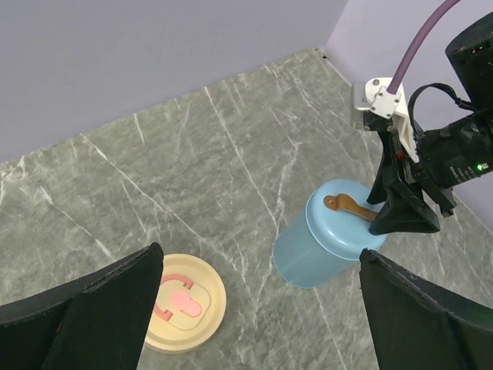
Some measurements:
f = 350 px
> How much approach distance remains between the fingertips and the beige round container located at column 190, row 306?
about 9.4cm
> The gripper must shift which way to line up with the beige round container, left or right?
left
> how much to nudge the hand left or right for the light blue cylinder
right 6.3cm
